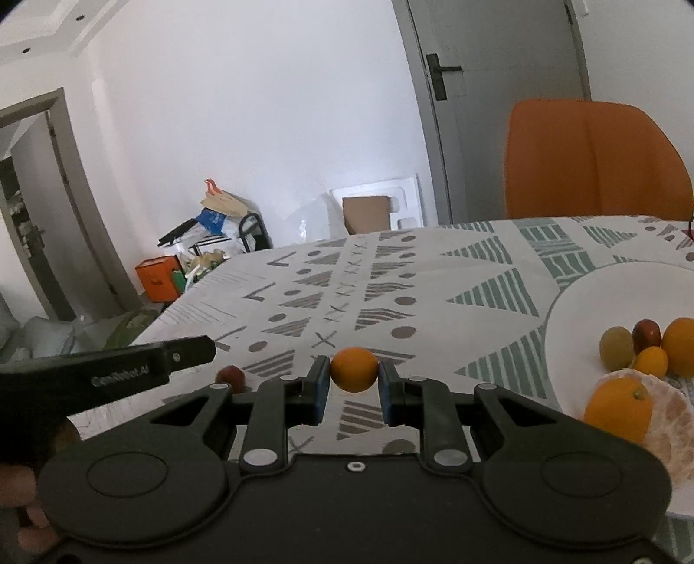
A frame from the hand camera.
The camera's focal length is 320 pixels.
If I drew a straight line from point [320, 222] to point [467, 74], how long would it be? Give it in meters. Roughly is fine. Roughly 1.04 meters
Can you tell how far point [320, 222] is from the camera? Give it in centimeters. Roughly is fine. Roughly 160 centimeters
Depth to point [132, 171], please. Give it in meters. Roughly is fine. Roughly 1.88 meters
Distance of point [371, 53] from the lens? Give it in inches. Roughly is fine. Roughly 50 inches
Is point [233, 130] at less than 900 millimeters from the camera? No
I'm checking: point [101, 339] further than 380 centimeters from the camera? No
